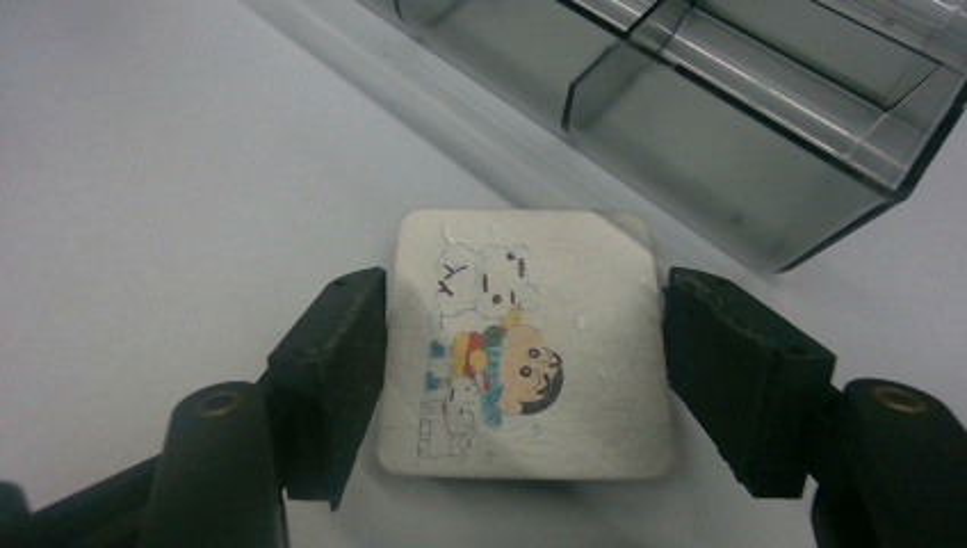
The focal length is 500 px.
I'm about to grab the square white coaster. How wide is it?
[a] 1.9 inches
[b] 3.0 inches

a

